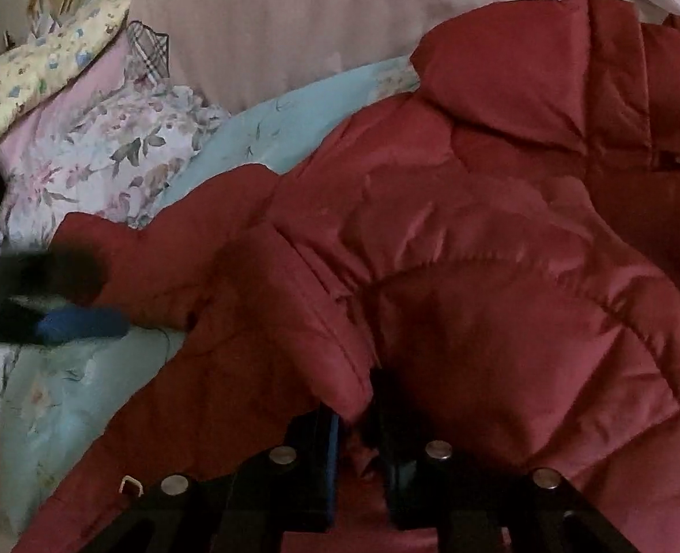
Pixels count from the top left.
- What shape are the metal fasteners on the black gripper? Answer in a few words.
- Round discs
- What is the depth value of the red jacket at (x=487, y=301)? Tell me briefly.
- The red jacket at (x=487, y=301) sits 11.6 cm from the camera.
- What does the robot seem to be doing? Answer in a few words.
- Folding or arranging clothing
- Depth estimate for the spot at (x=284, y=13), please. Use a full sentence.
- The range from the camera to the spot at (x=284, y=13) is 32.1 cm.
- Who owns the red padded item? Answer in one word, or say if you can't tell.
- Unknown
